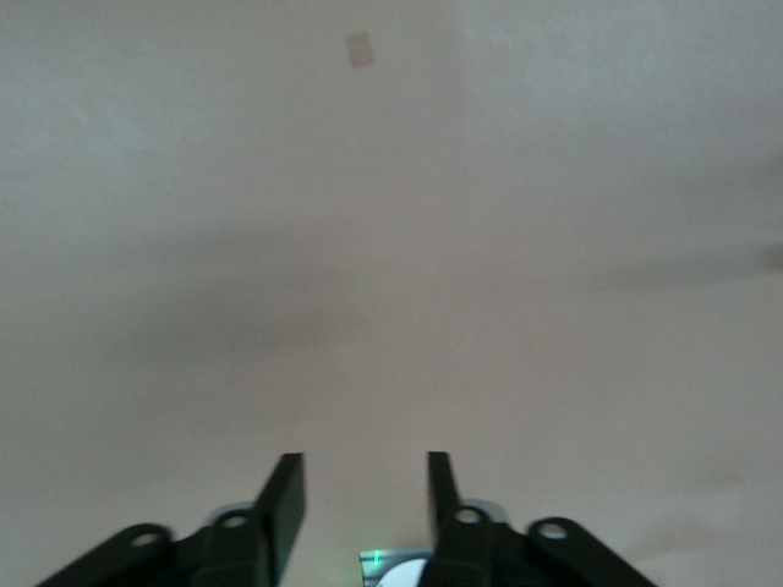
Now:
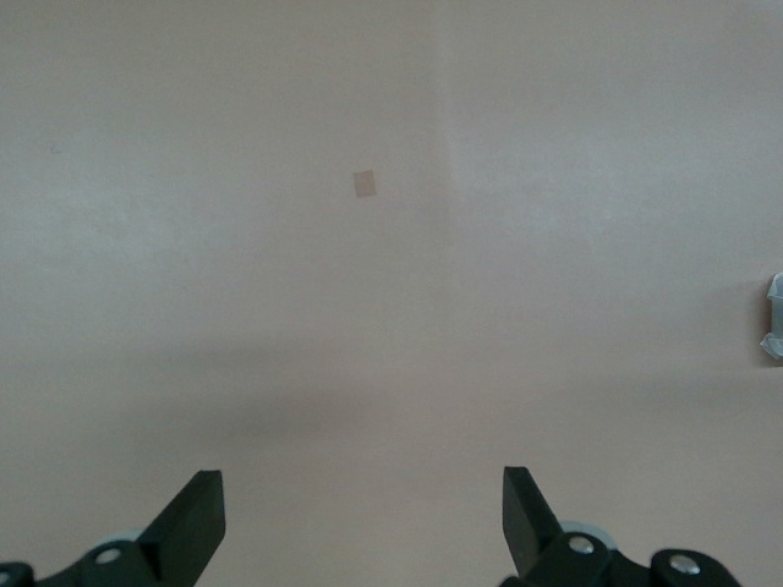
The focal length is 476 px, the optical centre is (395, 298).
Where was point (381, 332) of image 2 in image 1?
[392, 225]
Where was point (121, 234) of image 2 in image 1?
[83, 135]
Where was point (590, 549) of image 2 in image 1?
on the gripper
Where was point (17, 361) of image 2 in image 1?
[3, 288]
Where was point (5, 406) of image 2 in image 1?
[4, 335]
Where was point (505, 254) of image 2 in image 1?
[529, 125]
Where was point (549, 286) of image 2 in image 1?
[579, 159]
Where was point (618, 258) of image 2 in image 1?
[658, 120]
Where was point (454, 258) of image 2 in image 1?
[470, 134]
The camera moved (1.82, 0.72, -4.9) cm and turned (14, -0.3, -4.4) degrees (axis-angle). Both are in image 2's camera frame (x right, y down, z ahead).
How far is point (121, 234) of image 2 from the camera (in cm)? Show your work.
Same point in image 1: (83, 135)
Lens distortion: small
Without the rotation = (83, 135) rotated by (-14, 0.3, 4.4) degrees = (112, 236)
Shift in x = 112 - 121 = -9 px, too small to triangulate
Depth by eye: about 56.1 cm
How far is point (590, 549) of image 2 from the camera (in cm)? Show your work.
Same point in image 1: it moves with the camera, so can't triangulate
Depth by eye: about 10.1 cm
